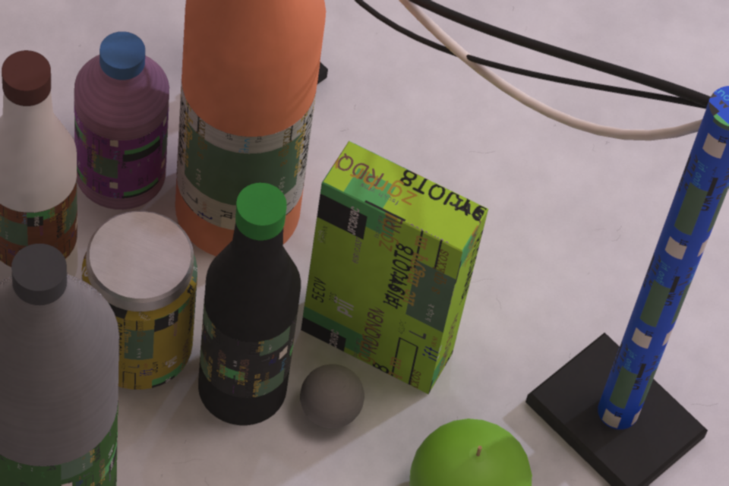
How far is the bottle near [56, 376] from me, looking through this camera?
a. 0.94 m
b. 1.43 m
b.

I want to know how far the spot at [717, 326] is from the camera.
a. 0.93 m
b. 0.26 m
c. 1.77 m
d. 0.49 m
c.

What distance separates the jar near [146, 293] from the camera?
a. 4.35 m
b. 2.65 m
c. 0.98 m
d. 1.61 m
d.

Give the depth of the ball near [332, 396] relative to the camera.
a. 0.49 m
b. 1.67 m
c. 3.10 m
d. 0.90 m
b.

